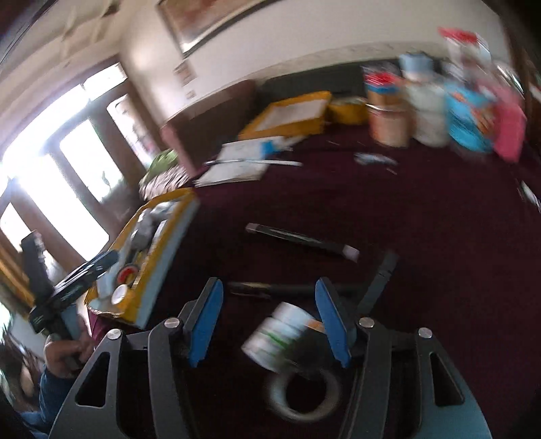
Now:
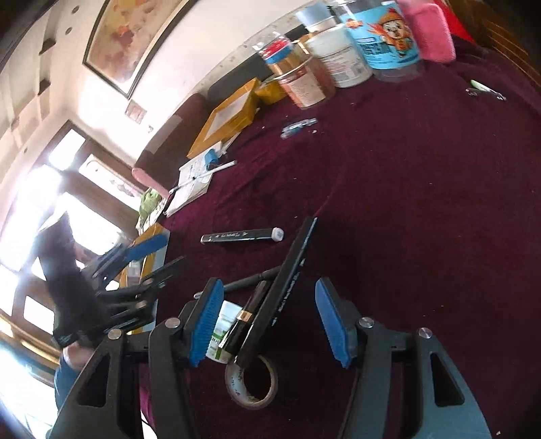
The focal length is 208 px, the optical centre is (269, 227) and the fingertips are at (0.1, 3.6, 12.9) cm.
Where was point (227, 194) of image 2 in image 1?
[286, 191]
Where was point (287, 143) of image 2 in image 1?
[363, 170]
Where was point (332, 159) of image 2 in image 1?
[409, 205]
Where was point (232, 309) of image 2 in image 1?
[298, 315]
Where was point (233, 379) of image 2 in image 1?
[274, 388]
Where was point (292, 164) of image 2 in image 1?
[367, 192]
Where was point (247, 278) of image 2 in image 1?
[309, 285]
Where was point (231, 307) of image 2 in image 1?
[297, 313]
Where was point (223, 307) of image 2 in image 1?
[289, 311]
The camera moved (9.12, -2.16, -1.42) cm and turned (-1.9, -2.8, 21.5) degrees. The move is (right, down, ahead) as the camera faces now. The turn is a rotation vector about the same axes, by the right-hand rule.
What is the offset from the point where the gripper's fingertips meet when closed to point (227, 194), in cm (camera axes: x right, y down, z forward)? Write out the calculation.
In image 1: (286, 191)
Lens distortion: small
Without the rotation = (286, 191) rotated by (1.9, 2.8, -21.5) degrees = (280, 178)
Disparity in x = 280 - 227 = 53 px
Pixels from centre = 280 - 269 = 11 px
Depth = (focal length * move right - pixels from centre * move ahead) / disparity = (208 * 9.12 - 11 * (-1.42)) / 53 = (1896.96 - (-15.62)) / 53 = 1912.58 / 53 = 36.1 cm
Right of the camera ~ -7.6 cm
Down from the camera ~ -5.9 cm
From the fingertips = (right, down, depth) - fingertips = (-7.6, -5.9, 36.1) - (0.1, 3.6, 12.9) = (-7.7, -9.5, 23.2) cm
If I closed now, would that point be between the fingertips? no
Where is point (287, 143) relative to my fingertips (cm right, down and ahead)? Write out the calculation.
In image 1: (363, 170)
Lens distortion: too large to triangulate
Depth ~ 30.9 cm
Right of the camera ~ 2.7 cm
Down from the camera ~ -13.3 cm
From the fingertips = (right, down, depth) - fingertips = (2.7, -13.3, 30.9) - (0.1, 3.6, 12.9) = (2.6, -16.9, 18.0) cm
If I closed now, would that point be between the fingertips? no
